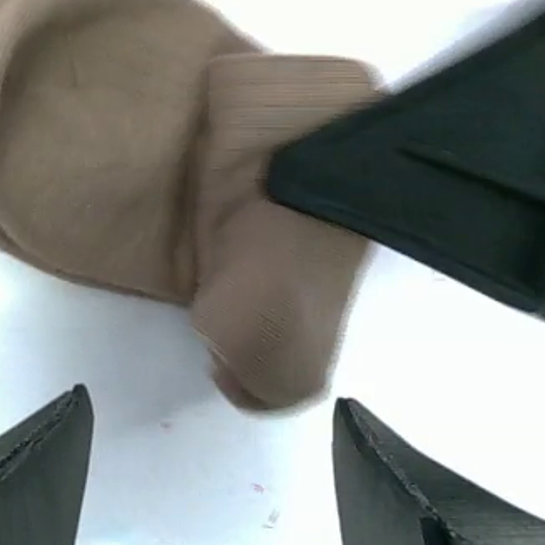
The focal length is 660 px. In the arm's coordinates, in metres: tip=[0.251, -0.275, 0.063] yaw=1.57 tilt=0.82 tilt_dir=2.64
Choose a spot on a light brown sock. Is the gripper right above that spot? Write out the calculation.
Light brown sock: pixel (109, 119)
Spot straight below the gripper: (133, 358)
Gap right in the image ≈ -0.011 m
Gap up in the image ≈ 0.068 m
Image right, in the arm's axes = (cos(yaw), sin(yaw)) = (cos(1.57), sin(1.57)) = (0.001, 1.000)
Image up, in the arm's axes = (-sin(yaw), cos(yaw)) = (-1.000, 0.001)
Move = gap right × image right + gap up × image up = -0.011 × (0.001, 1.000) + 0.068 × (-1.000, 0.001) = (-0.068, -0.011) m
New position = tip + move = (0.251, -0.275) + (-0.068, -0.011) = (0.183, -0.286) m
Length of the move = √((-0.068)² + (-0.011)²) = 0.069 m
Lined up (within 0.02 m)? 0.069 ≥ 0.02, so no
